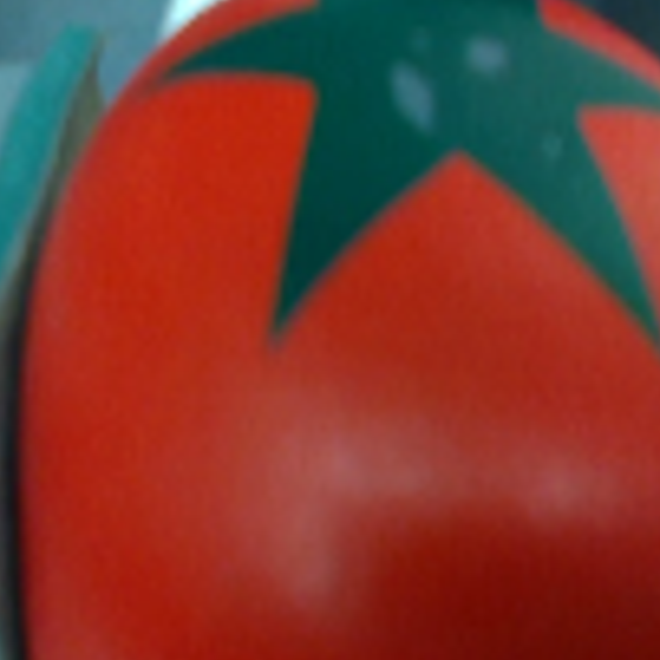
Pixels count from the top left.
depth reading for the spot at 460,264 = 2 inches.
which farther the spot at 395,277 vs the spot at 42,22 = The spot at 42,22.
